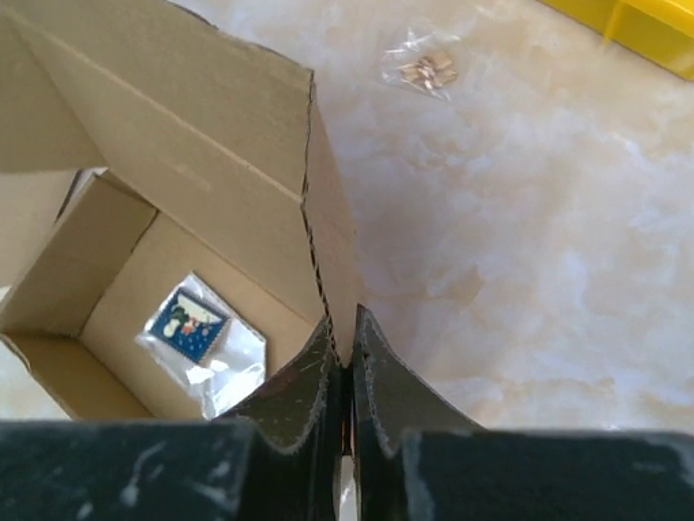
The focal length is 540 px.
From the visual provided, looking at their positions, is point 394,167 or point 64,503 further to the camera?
point 394,167

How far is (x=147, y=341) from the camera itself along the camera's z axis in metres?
0.301

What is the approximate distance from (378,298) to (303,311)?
39mm

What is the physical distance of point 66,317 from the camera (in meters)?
0.300

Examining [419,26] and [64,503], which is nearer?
[64,503]

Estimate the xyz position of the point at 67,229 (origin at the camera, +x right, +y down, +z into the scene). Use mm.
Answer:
(-143, -16, 276)

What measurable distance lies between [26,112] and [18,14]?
0.056m

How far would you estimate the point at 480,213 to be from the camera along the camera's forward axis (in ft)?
0.893

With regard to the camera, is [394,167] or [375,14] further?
[375,14]

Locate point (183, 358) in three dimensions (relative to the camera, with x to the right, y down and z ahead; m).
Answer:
(-0.089, 0.053, 0.294)

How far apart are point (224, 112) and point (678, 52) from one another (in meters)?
0.223

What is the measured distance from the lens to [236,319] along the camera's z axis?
29.1 cm

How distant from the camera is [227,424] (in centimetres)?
3.5

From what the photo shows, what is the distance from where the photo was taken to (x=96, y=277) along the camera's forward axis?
0.993ft

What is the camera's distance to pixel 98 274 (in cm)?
30.3

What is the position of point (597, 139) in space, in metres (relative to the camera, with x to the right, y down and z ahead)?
(0.127, -0.061, 0.264)

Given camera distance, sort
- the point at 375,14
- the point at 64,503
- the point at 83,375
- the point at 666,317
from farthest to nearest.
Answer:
the point at 375,14, the point at 83,375, the point at 666,317, the point at 64,503

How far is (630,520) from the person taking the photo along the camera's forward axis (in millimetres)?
30

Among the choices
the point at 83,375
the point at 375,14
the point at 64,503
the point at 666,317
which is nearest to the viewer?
the point at 64,503

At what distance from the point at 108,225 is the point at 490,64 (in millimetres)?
225

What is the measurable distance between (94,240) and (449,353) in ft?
0.646

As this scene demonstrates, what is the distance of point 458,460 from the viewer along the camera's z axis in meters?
0.033

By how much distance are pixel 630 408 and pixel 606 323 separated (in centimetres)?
3.9
